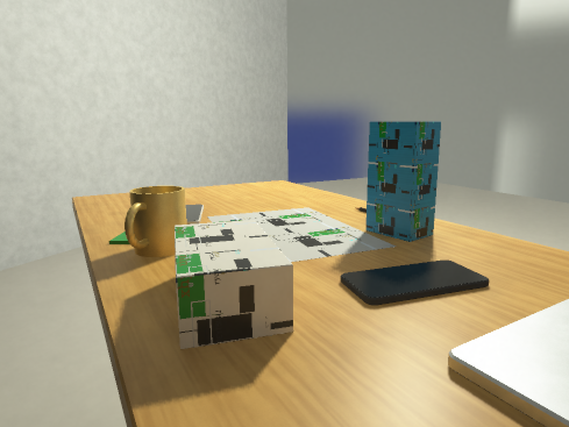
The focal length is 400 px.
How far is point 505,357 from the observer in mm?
278

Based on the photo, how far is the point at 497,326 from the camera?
1.130ft

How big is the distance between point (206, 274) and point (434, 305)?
0.22m

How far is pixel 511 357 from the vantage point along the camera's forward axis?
0.28 metres

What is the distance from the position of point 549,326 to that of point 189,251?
30.8 centimetres

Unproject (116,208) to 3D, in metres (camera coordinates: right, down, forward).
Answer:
(-0.342, -0.010, 0.843)

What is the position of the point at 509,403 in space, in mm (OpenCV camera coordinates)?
(139, 118, 247)

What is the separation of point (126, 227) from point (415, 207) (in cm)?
39.5

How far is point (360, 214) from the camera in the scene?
772 mm

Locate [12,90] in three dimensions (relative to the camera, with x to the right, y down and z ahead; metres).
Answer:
(-1.589, -0.722, 2.420)

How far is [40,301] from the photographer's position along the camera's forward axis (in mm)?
2035

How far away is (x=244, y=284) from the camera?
321 mm

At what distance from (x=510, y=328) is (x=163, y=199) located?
0.41m

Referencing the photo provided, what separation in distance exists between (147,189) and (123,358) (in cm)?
31.4

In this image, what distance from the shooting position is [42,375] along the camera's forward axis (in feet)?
4.75

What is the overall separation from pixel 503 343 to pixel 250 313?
0.19 m

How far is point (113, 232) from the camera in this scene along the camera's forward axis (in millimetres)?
664

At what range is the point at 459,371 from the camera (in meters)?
0.28
